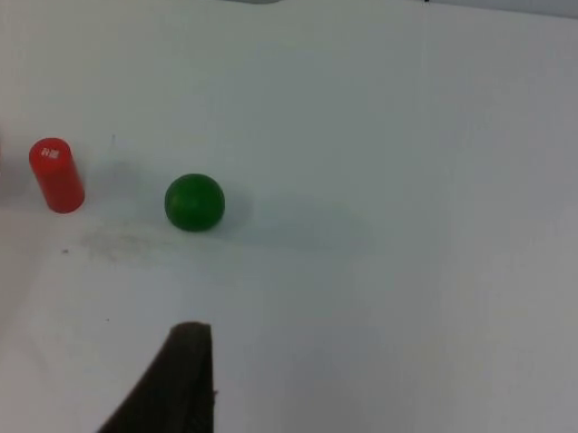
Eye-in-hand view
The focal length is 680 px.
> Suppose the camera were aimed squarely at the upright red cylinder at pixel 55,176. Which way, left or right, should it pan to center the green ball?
right
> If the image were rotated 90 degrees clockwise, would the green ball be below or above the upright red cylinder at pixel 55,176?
below
